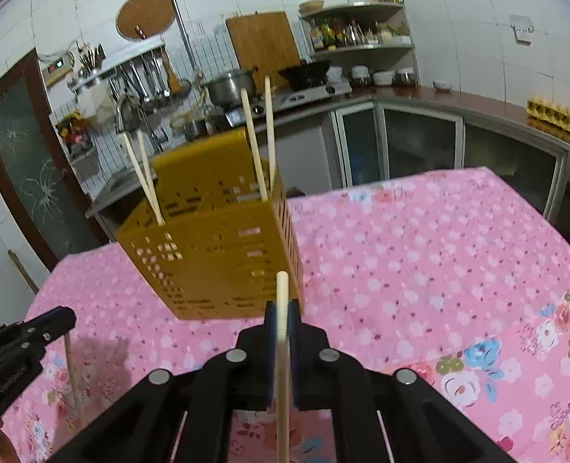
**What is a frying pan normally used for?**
It is used for frying or cooking food on a stove.

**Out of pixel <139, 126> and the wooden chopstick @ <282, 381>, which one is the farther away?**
pixel <139, 126>

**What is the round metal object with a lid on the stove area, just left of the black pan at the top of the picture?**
It is a metal cooking pot.

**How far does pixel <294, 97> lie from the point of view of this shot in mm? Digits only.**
1086

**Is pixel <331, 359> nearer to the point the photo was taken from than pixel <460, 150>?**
Yes

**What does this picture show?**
A kitchen seen from a gripper's camera, with a mustard-colored container holding pale sticks on a pink floral surface and pots, pans and utensils in the background.

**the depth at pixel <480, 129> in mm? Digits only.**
748

